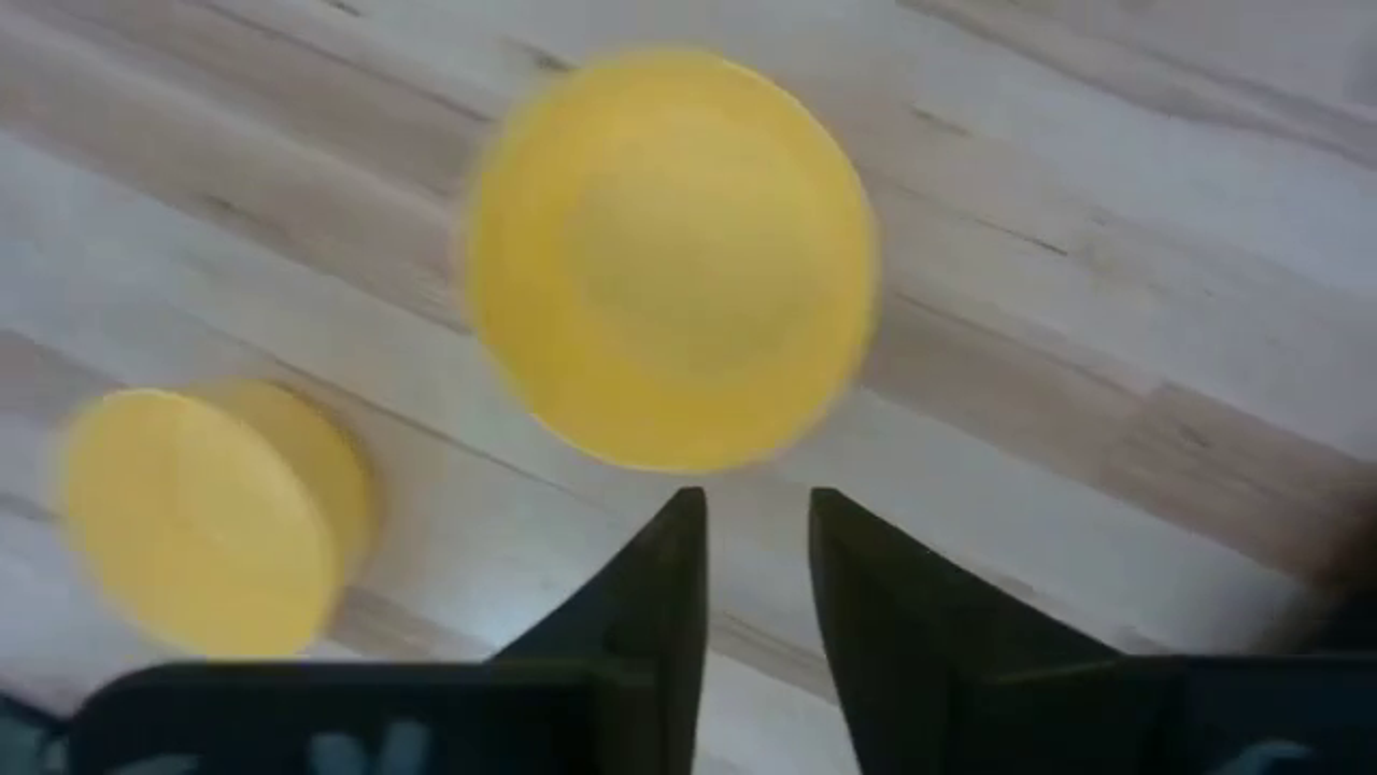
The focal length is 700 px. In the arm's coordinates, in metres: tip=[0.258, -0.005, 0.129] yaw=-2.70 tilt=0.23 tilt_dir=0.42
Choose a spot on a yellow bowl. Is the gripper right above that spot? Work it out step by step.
Yellow bowl: at (218, 487)
Where the gripper would land: (815, 314)
Offset right in the picture: about -0.247 m
Offset up in the picture: about -0.087 m
Picture right, in the arm's axes = (cos(yaw), sin(yaw)) = (cos(-2.70), sin(-2.70)) = (-0.904, -0.427)
Picture up, in the arm's axes = (-sin(yaw), cos(yaw)) = (0.427, -0.904)
Move = offset right * picture right + offset up * picture up = -0.247 * (-0.904, -0.427) + (-0.087) * (0.427, -0.904) = (0.186, 0.184) m
Goal = tip + move = (0.258, -0.005) + (0.186, 0.184) = (0.444, 0.179) m
Length of the move = sqrt(0.186^2 + 0.184^2) = 0.262 m
Lined up (within 0.02 m)? 0.262 >= 0.02, so no
